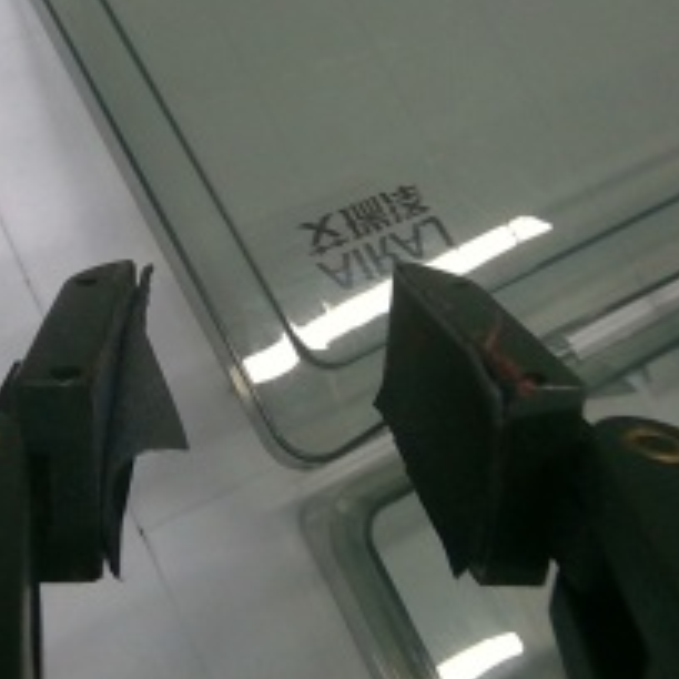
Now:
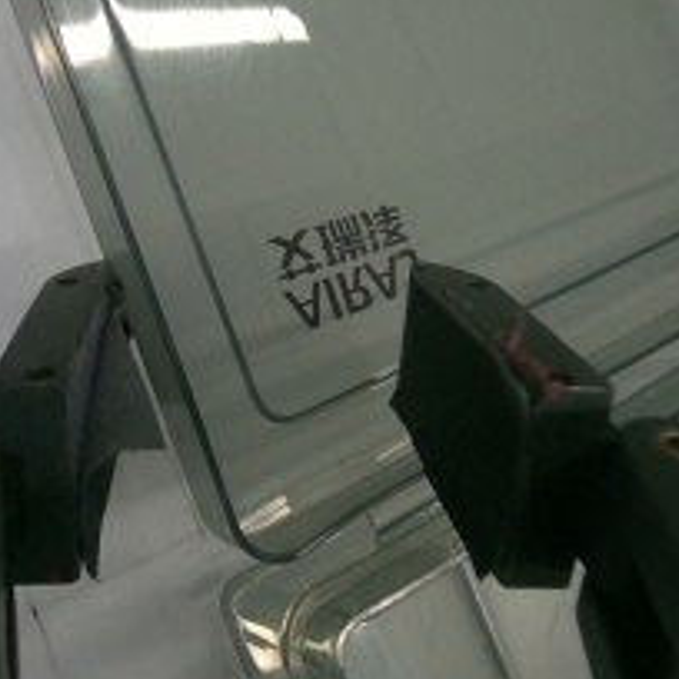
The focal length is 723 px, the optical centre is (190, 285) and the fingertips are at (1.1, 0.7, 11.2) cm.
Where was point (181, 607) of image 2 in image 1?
[271, 524]
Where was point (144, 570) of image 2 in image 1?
[237, 495]
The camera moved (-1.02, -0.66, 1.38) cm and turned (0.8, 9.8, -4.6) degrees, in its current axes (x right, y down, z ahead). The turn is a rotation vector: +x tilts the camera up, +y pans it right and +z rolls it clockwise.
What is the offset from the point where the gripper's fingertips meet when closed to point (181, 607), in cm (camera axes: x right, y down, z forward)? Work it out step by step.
Match in image 1: (271, 524)
Lens distortion: small
Corrected for the turn = (271, 524) rotated by (-0.8, -9.8, 4.6) degrees = (127, 535)
Shift in y = 535 - 607 = -72 px
Pixels from centre = 535 - 285 = 250 px
Depth = (focal length * move down - pixels from centre * move ahead) / shift = (723 * (-0.66) - 250 * 1.38) / (-72) = (-477.18 - 345) / (-72) = -822.18 / (-72) = 11.4 cm
Right of the camera = (x - centre x) * depth / focal length = (181 - 190) * 11.4 / 723 = -0.1 cm
Down from the camera = (y - centre y) * depth / focal length = (607 - 285) * 11.4 / 723 = 5.1 cm
From the fingertips = (right, down, depth) - fingertips = (-0.1, 5.1, 11.4) - (1.1, 0.7, 11.2) = (-1.2, 4.4, 0.2) cm
Would the fingertips close on that exact spot? no
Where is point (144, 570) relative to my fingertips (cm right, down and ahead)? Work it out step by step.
Match in image 1: (237, 495)
Lens distortion: small
Corrected for the turn = (237, 495) rotated by (-0.8, -9.8, 4.6) degrees = (95, 505)
Shift in y = 505 - 570 = -65 px
Pixels from centre = 505 - 285 = 220 px
Depth = (focal length * move down - pixels from centre * move ahead) / shift = (723 * (-0.66) - 220 * 1.38) / (-65) = (-477.18 - 303.6) / (-65) = -780.78 / (-65) = 12.0 cm
Right of the camera = (x - centre x) * depth / focal length = (144 - 190) * 12.0 / 723 = -0.8 cm
Down from the camera = (y - centre y) * depth / focal length = (570 - 285) * 12.0 / 723 = 4.7 cm
From the fingertips = (right, down, depth) - fingertips = (-0.8, 4.7, 12.0) - (1.1, 0.7, 11.2) = (-1.9, 4.0, 0.8) cm
Would the fingertips close on that exact spot? no
